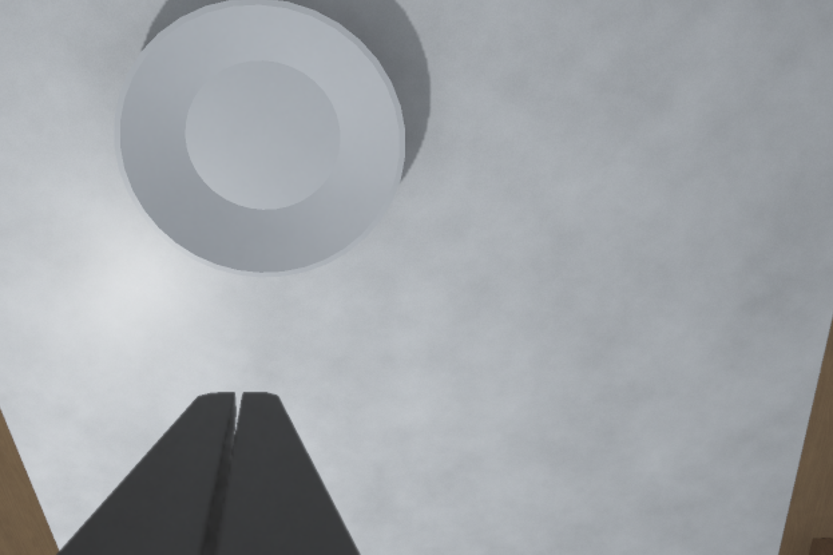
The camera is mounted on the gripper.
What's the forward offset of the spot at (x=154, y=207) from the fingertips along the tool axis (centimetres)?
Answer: 26.0 centimetres
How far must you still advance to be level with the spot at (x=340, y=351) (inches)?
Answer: 10.9 inches
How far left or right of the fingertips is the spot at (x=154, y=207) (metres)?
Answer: 0.073 metres left
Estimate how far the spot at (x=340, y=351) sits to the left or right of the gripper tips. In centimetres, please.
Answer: 2.8 centimetres right
